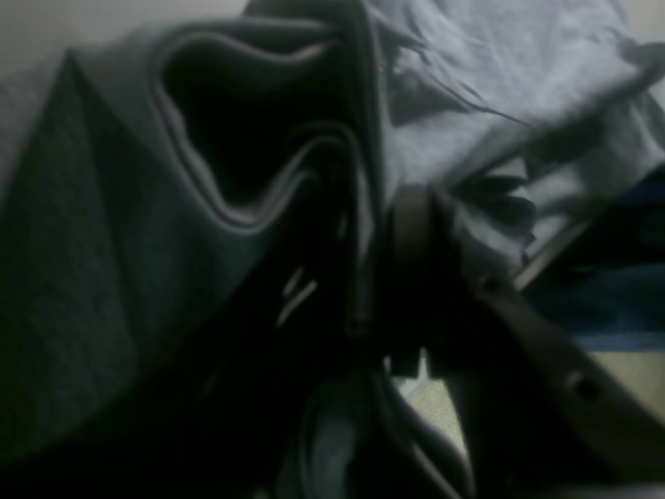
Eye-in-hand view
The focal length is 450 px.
Tell me the distance between the camera and the T-shirt at (x=16, y=282). I need it in inches. Just the number. Answer: 5.9
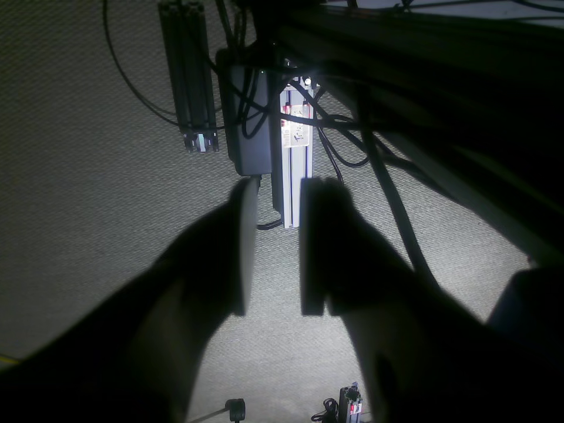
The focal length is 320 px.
Tell me the distance between the camera and the point at (x=128, y=64). I need it in inches. Just the number. Answer: 21.6
